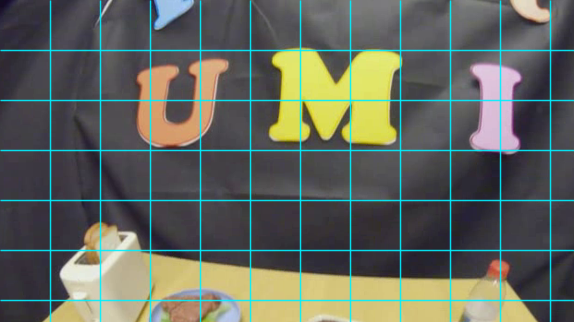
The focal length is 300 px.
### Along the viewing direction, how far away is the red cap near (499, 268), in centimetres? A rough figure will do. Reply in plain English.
The estimated depth of the red cap near (499, 268) from the camera is 31 centimetres.

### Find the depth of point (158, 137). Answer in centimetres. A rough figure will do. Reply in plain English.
Measured from the camera, point (158, 137) is 85 centimetres away.

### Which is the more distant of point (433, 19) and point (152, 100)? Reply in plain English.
Of point (433, 19) and point (152, 100), the more remote from the camera is point (152, 100).

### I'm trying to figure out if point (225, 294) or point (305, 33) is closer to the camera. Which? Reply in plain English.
Depth-wise, of point (225, 294) and point (305, 33), the nearer is point (225, 294).

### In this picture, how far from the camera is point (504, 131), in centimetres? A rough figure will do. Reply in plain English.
Relative to the camera, point (504, 131) sits at a depth of 68 centimetres.

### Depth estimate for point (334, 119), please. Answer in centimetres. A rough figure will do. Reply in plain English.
The camera depth at point (334, 119) is 78 centimetres.

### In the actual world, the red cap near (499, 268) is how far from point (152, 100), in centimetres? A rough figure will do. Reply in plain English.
The distance of the red cap near (499, 268) from point (152, 100) is about 99 centimetres.

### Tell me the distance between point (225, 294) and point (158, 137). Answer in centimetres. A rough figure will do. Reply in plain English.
The segment joining point (225, 294) and point (158, 137) has a length of 56 centimetres.

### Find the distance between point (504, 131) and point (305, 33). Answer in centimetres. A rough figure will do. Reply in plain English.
The real-world distance between point (504, 131) and point (305, 33) is approximately 64 centimetres.

